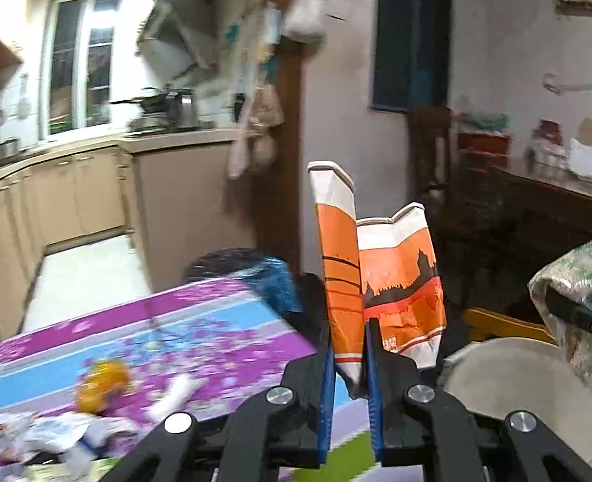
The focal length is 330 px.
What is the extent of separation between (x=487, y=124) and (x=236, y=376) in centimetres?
180.0

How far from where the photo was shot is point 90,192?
2260mm

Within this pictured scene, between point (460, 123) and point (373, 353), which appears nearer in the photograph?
point (373, 353)

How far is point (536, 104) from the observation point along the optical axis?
1.40 m

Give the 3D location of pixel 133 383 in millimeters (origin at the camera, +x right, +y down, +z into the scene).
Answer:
(-237, 193, 392)

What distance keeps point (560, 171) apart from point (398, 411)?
1393 millimetres

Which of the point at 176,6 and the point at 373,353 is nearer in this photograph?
the point at 373,353

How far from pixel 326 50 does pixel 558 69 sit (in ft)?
4.48

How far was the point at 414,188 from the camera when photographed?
157.3 cm

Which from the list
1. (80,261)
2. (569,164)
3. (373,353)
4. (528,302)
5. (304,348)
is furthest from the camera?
(80,261)

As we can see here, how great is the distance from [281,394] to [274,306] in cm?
104.8

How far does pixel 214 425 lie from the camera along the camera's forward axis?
7.3 centimetres

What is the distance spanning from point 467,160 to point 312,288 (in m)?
1.13

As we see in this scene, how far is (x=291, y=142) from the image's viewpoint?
1.17m

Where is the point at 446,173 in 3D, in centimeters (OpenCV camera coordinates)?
(83.2, -39.0, 167.8)

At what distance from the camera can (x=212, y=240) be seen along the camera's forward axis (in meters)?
1.42

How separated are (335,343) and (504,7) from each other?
7.662 ft

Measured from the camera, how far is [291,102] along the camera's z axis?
3.681 feet

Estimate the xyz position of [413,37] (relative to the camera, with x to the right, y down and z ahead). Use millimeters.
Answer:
(579, -1110, 1438)

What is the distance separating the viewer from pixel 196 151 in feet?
4.09

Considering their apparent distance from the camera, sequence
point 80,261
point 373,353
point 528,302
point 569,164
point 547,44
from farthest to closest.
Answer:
point 80,261 → point 547,44 → point 528,302 → point 569,164 → point 373,353

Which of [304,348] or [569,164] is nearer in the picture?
[304,348]

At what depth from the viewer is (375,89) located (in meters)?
1.32
